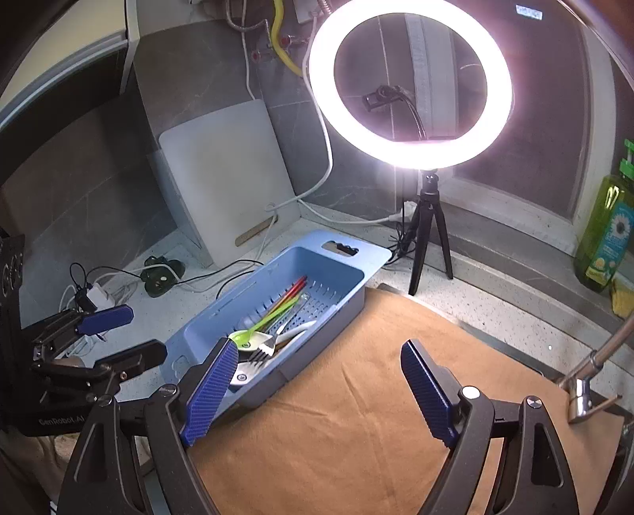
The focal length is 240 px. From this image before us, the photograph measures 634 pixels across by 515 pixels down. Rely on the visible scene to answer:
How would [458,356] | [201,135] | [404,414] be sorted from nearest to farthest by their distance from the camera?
[404,414] < [458,356] < [201,135]

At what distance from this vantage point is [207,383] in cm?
8.1

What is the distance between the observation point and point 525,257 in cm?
32.8

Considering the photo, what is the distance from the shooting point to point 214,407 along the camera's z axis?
8.2 cm

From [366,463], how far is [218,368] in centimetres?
22.5

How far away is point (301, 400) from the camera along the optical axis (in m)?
0.278

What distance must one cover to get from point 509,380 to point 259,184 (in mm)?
642

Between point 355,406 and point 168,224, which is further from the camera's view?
point 168,224

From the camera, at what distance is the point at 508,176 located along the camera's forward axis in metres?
0.358

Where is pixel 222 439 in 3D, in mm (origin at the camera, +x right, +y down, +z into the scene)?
(-124, 211, 248)

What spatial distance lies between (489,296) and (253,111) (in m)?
0.666

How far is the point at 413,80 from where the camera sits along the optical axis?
344 mm

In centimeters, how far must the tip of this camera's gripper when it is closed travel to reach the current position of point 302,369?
21.6

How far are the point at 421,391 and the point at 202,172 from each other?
552mm

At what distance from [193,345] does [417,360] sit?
0.338 meters

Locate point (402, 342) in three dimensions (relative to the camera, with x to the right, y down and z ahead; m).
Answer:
(0.115, 0.092, 0.315)

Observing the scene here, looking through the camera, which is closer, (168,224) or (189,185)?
(189,185)

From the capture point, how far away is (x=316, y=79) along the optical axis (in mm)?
243

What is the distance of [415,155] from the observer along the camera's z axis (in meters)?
0.293

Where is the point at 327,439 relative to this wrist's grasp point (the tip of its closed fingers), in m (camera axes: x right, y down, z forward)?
(0.009, 0.152, 0.107)

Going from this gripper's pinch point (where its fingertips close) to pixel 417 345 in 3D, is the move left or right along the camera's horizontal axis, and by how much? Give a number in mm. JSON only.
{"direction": "right", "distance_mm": 44}

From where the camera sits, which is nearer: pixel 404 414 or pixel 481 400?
pixel 481 400

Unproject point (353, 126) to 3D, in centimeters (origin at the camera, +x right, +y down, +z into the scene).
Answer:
(4.8, -20.7, 29.2)

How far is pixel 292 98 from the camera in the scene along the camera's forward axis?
452mm

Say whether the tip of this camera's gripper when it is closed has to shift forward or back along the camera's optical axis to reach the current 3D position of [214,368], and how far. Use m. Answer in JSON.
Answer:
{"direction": "back", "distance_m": 0.041}

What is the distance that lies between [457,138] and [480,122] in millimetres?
43

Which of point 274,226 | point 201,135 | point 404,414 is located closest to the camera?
point 404,414
